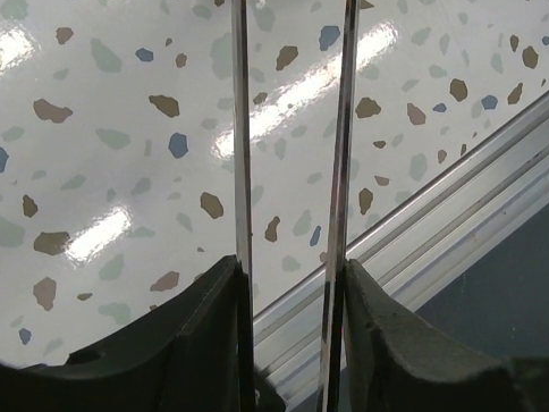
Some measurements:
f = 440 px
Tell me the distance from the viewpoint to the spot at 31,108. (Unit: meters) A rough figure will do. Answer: 0.26 m
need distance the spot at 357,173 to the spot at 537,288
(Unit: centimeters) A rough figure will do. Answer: 23 cm
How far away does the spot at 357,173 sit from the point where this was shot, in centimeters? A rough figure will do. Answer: 32 cm
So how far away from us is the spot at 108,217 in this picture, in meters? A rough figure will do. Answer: 0.29 m
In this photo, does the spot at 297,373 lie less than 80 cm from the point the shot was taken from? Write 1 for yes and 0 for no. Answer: 1
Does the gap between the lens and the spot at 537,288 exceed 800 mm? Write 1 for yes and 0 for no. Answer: 0
